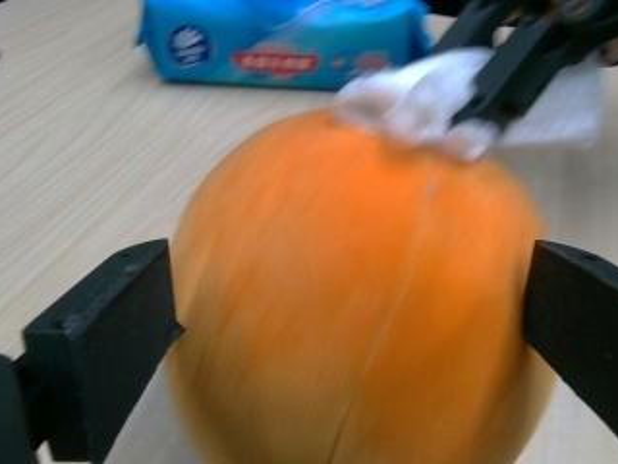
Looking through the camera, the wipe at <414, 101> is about 0.112 m away.
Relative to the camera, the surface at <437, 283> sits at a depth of 0.081 m.
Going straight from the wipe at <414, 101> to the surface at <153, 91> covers 0.261 m.
